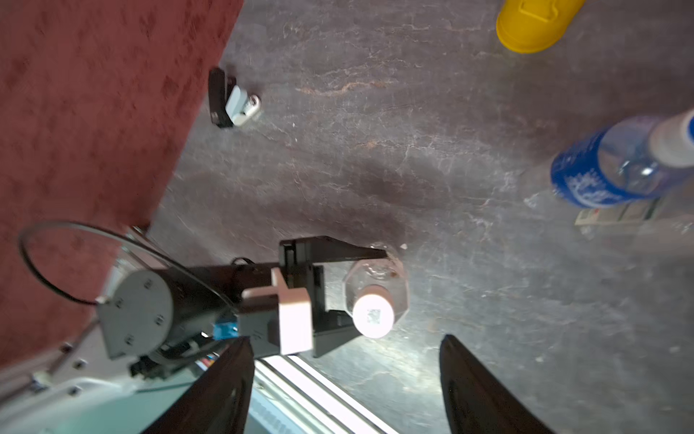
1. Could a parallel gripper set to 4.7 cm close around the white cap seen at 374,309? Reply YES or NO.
YES.
